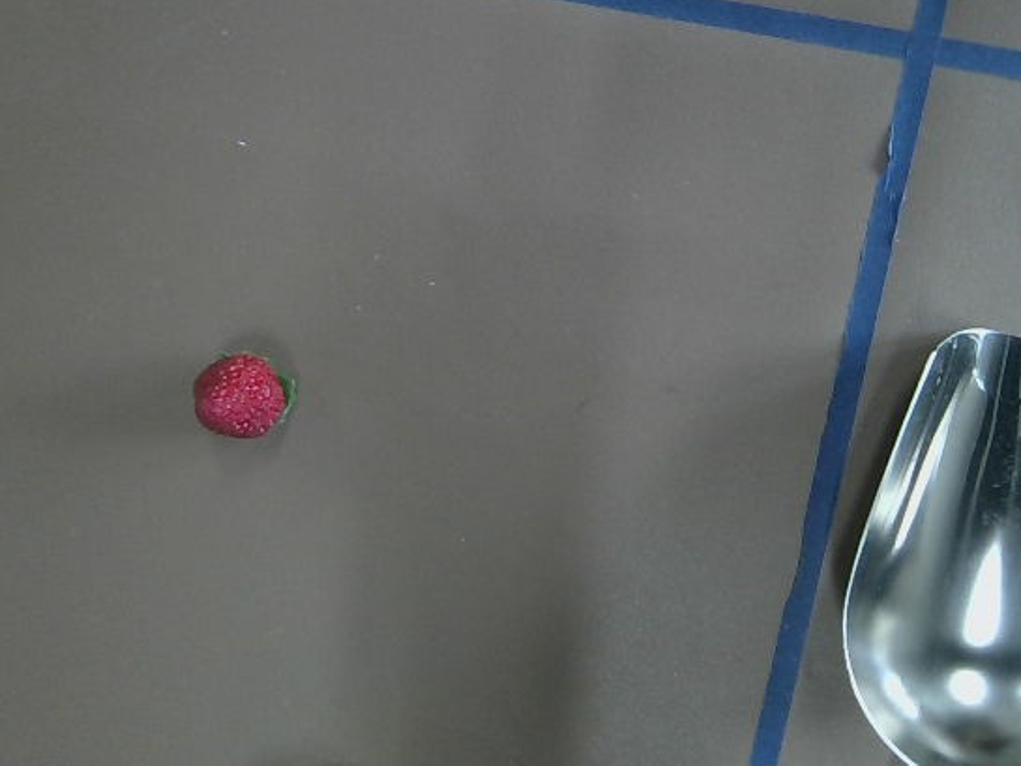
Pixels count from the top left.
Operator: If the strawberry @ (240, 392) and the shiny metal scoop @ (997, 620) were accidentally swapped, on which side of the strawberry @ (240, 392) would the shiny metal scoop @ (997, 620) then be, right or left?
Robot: left
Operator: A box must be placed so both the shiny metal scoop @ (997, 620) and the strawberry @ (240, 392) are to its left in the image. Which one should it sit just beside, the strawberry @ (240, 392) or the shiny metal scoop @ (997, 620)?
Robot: the shiny metal scoop
